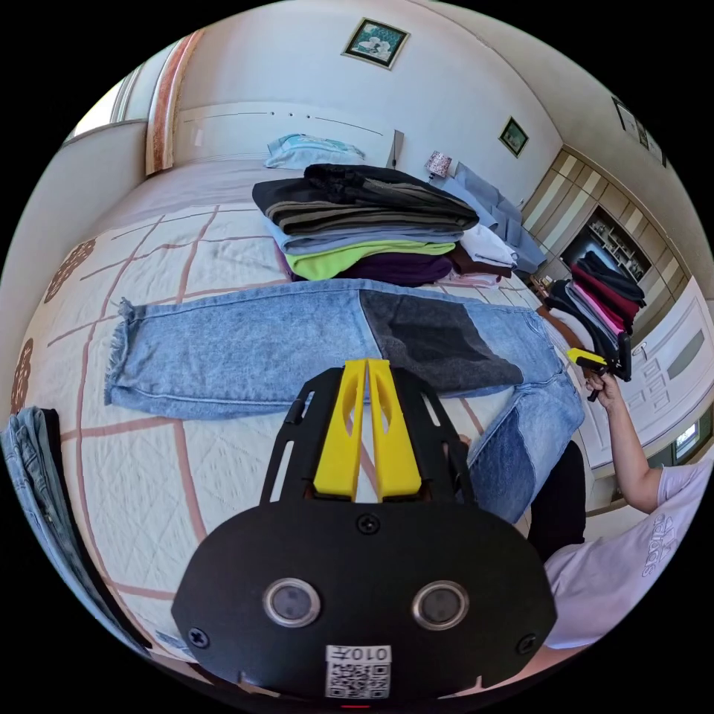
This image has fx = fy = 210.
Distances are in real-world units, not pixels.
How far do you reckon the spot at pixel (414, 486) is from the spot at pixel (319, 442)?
Best guess: 3.8 cm.
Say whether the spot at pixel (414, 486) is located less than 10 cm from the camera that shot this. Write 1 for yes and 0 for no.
1
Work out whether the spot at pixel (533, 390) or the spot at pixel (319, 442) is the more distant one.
The spot at pixel (533, 390) is further away.
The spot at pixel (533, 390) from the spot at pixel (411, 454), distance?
Looks like 58.8 cm.
